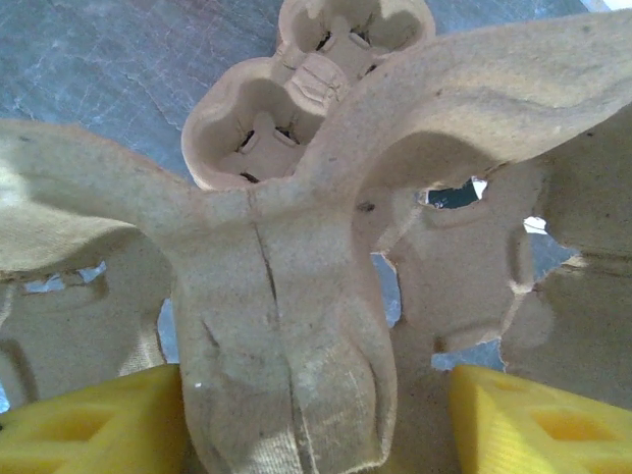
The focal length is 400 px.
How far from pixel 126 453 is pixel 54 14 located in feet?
1.240

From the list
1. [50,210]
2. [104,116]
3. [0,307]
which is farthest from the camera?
[104,116]

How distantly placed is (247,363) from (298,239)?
0.021m

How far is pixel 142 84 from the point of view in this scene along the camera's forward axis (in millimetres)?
322

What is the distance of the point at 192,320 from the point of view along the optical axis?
65 mm

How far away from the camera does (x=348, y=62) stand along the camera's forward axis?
0.323 m

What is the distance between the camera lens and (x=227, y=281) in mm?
64

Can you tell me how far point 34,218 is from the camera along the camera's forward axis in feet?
0.206

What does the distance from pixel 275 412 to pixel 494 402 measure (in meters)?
0.040

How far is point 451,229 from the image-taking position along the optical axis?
9.5cm

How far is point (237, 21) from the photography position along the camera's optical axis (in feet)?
1.126

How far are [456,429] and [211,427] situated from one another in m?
0.056

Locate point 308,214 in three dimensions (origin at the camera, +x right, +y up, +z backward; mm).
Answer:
(-1, 3, -61)

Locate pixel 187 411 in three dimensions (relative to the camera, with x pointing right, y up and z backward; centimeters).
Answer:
(-2.1, -2.8, -6.4)

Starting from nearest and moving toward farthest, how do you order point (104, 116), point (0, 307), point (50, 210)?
point (50, 210), point (0, 307), point (104, 116)

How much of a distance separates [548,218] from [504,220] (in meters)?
0.014

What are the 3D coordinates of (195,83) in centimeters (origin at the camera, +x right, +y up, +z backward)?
(-10.0, 12.8, -33.0)

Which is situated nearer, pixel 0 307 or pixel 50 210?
pixel 50 210

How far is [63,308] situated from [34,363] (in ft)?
0.051

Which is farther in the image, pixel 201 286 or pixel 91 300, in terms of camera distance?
pixel 91 300

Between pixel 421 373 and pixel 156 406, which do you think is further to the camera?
pixel 421 373

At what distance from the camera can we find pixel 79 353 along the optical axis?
94 mm

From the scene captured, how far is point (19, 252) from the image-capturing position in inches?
2.79
